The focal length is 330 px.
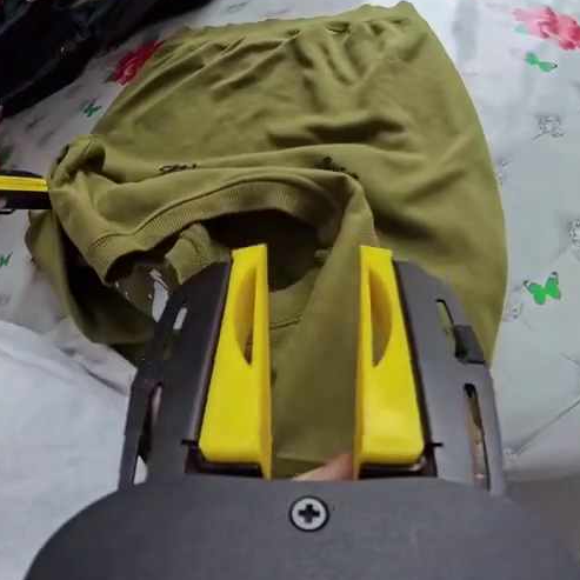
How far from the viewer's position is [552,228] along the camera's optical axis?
278mm

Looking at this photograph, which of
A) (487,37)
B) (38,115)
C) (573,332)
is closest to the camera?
(573,332)

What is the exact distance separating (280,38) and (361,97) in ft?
0.668

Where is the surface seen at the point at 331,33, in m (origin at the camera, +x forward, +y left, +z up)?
(0.408, -0.062, 0.389)

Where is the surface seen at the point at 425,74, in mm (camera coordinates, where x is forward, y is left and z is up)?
(334, -169, 263)

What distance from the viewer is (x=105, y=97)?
553mm

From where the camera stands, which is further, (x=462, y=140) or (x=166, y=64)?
(x=166, y=64)

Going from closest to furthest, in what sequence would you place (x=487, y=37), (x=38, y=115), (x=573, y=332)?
(x=573, y=332)
(x=487, y=37)
(x=38, y=115)

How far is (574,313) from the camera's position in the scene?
251 millimetres

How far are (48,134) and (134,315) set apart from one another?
0.591m

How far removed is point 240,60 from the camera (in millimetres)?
437

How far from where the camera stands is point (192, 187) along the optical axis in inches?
11.85

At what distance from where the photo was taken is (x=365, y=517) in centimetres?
4.7

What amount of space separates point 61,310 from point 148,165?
0.796 ft

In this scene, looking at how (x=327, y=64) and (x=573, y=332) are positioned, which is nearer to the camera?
(x=573, y=332)

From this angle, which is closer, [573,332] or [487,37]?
[573,332]

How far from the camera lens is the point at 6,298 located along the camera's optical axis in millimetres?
471

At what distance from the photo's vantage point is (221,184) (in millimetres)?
289

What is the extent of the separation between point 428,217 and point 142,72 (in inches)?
22.64

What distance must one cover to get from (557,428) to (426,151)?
1.004 ft

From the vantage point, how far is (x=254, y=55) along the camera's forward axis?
17.02 inches

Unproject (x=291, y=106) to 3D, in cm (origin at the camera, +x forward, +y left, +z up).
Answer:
(38.8, -0.1, 23.7)

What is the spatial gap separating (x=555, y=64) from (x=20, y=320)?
937 millimetres
